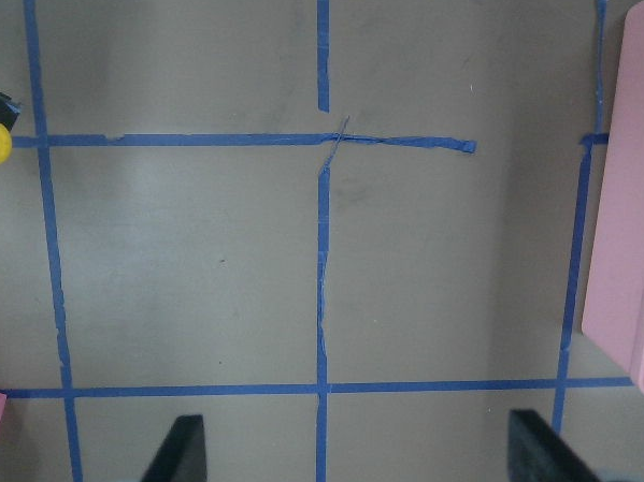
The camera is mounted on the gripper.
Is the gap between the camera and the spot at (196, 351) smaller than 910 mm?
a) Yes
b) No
a)
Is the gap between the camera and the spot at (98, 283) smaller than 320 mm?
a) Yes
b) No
b)
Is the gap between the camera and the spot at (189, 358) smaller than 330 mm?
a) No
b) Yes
a)
